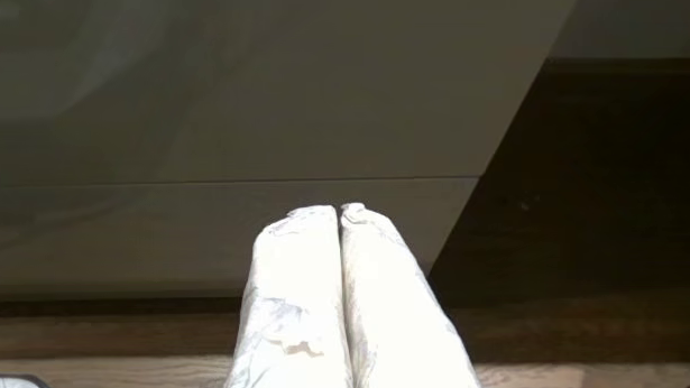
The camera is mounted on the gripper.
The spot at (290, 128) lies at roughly 0.56 meters from the camera.
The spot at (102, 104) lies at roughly 0.52 meters from the camera.
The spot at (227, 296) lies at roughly 0.87 meters from the camera.
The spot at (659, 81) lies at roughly 1.15 meters from the camera.
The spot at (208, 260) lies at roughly 0.77 meters from the camera.
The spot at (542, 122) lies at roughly 1.09 meters from the camera.
